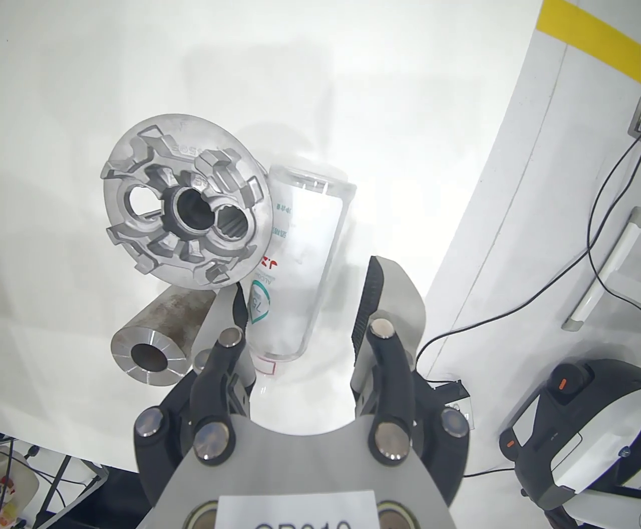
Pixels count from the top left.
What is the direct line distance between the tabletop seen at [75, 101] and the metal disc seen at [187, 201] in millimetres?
100 mm
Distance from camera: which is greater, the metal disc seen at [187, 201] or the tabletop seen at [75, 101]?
The tabletop
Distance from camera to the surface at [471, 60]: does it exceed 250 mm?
No
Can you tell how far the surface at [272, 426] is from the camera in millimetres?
198 mm
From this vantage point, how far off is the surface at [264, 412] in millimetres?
192 mm
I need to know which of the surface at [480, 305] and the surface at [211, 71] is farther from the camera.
The surface at [480, 305]
